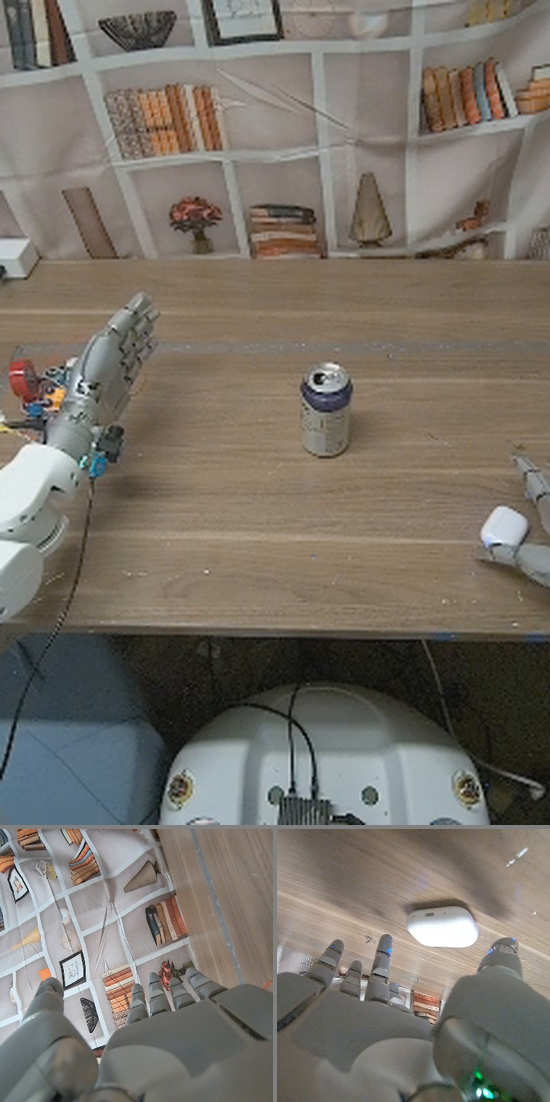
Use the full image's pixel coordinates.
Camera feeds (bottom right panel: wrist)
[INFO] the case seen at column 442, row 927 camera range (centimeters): 15
